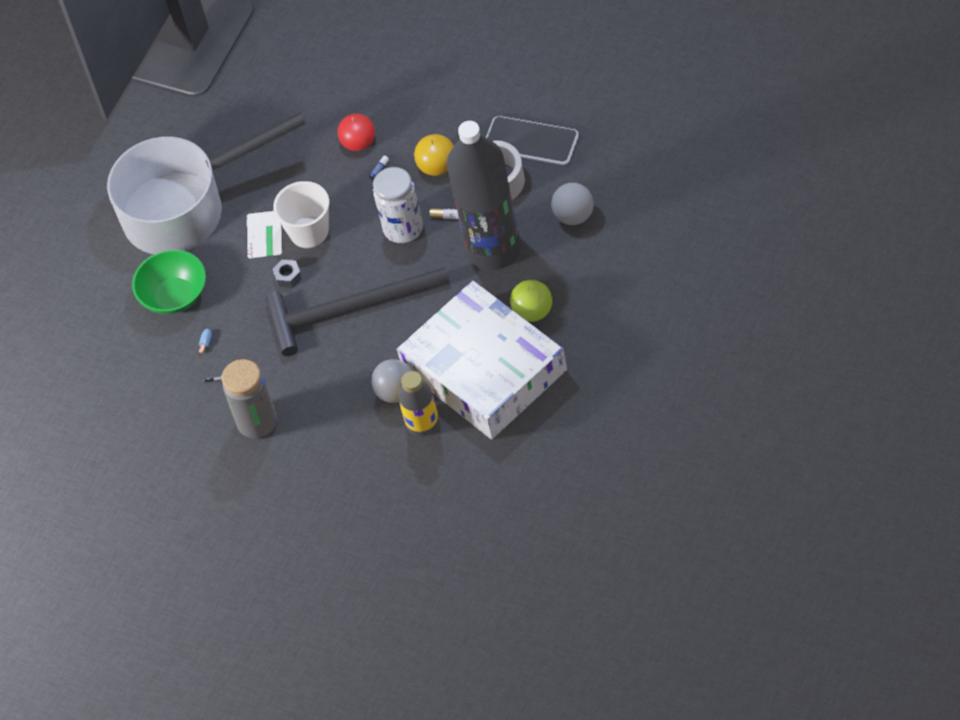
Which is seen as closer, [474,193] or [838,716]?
[838,716]

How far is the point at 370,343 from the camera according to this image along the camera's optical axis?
4.79 metres

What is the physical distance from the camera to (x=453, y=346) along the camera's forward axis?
4693 millimetres

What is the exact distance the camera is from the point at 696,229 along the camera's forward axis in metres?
4.83

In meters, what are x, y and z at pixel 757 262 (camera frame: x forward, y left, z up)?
(4.780, -0.435, 0.153)

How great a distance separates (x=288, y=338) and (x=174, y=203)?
360 millimetres

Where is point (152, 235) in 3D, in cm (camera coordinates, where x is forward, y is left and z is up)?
(488.5, 52.4, 19.9)

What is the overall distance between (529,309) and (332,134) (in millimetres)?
525

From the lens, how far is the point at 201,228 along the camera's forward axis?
4910 mm

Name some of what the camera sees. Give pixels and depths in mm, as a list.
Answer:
- phone (535, 139): 4956 mm
- jar (397, 205): 4795 mm

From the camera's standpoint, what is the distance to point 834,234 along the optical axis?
4791 mm

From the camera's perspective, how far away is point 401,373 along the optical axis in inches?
184.06

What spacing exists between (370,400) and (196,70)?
0.74 meters

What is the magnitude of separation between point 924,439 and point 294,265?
1041 mm

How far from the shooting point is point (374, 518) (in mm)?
4612

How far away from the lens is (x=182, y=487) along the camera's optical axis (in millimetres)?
4685

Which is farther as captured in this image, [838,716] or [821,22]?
[821,22]
